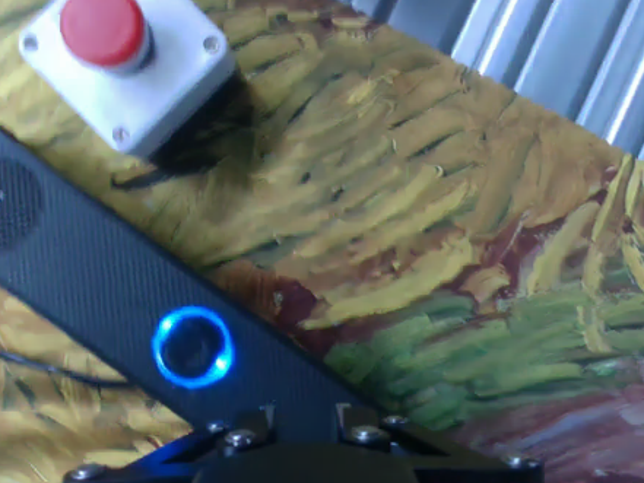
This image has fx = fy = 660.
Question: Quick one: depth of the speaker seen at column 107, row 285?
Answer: Somewhere near 30.0 centimeters.

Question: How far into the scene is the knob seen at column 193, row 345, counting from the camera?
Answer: Depth: 30.0 centimeters.

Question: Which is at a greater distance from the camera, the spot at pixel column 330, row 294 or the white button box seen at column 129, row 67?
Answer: The spot at pixel column 330, row 294 lies farther out.

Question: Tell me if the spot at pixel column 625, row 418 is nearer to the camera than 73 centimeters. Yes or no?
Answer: yes

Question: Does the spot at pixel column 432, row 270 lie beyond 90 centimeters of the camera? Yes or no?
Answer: no

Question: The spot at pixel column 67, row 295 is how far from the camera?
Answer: Estimated at 29.9 centimeters.

